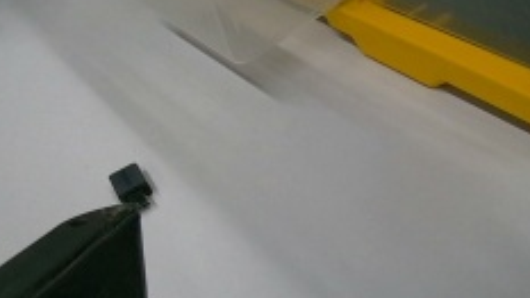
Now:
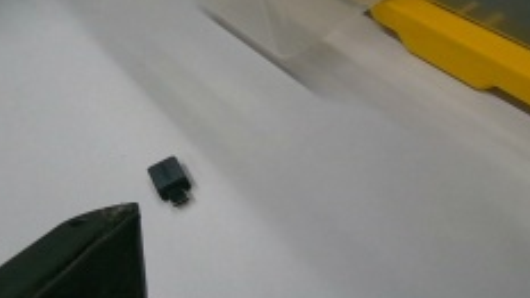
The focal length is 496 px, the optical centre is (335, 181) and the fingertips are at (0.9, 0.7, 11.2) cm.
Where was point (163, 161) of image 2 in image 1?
[124, 168]
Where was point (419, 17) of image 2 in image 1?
[372, 20]
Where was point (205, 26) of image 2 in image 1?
[166, 38]
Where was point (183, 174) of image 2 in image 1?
[144, 179]
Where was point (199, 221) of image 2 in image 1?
[160, 225]
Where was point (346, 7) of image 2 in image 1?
[301, 14]
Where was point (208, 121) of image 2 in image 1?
[169, 129]
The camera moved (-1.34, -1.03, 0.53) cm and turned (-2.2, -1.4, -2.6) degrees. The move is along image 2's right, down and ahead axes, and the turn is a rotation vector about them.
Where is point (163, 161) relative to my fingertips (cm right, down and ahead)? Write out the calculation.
In image 1: (124, 168)
Lens distortion: small
Without the rotation = (124, 168) rotated by (2.2, 1.4, 2.6) degrees = (139, 140)
Shift in x = 139 - 163 = -24 px
Pixels from centre = 139 - 335 = -196 px
Depth = (focal length * move right - pixels from centre * move ahead) / shift = (496 * (-1.34) - (-196) * 0.53) / (-24) = (-664.64 - (-103.88)) / (-24) = -560.76 / (-24) = 23.4 cm
Right of the camera = (x - centre x) * depth / focal length = (163 - 335) * 23.4 / 496 = -8.1 cm
Down from the camera = (y - centre y) * depth / focal length = (161 - 181) * 23.4 / 496 = -0.9 cm
From the fingertips = (right, down, depth) - fingertips = (-8.1, -0.9, 23.4) - (0.9, 0.7, 11.2) = (-9.0, -1.6, 12.2) cm
Would closing now pinch that exact spot? no
